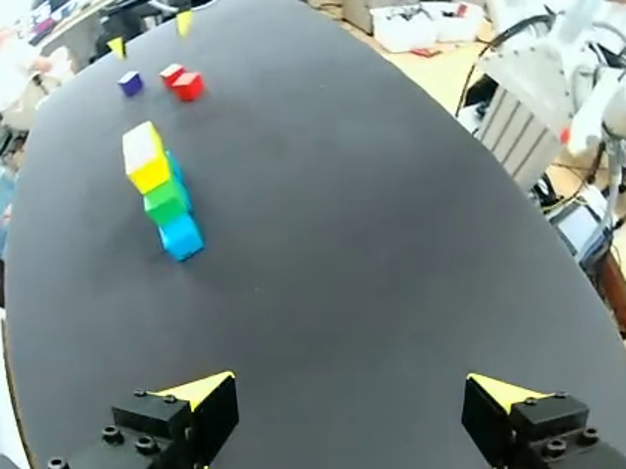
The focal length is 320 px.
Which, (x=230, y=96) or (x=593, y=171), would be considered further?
(x=593, y=171)

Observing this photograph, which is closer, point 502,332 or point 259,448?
point 259,448

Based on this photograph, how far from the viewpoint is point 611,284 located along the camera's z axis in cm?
81.3

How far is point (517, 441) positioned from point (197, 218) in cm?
31.9

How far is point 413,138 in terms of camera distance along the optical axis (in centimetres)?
34.4

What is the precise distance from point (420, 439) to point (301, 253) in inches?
7.62

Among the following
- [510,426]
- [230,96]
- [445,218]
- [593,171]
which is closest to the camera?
[510,426]

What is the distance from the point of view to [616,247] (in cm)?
81.2

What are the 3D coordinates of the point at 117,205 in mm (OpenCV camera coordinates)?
(-244, -41, 337)

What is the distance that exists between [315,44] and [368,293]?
0.422m

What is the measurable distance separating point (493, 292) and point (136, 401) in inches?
11.19

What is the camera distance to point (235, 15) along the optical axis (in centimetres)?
55.7

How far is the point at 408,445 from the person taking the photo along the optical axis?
0.200 metres

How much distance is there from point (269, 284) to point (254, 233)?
0.054 metres

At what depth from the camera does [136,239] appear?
31.0cm

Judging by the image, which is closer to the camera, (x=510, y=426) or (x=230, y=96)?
(x=510, y=426)

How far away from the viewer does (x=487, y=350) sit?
0.229m

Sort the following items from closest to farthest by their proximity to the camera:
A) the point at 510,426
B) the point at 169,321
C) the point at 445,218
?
the point at 510,426 < the point at 169,321 < the point at 445,218

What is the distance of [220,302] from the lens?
0.271 m

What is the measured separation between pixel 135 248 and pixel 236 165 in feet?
0.478

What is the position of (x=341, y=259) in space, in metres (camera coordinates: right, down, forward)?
(0.025, 0.022, 0.280)

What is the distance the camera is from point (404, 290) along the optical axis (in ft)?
0.859

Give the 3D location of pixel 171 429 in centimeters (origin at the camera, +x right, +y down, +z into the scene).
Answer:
(-3.7, 4.7, 6.2)
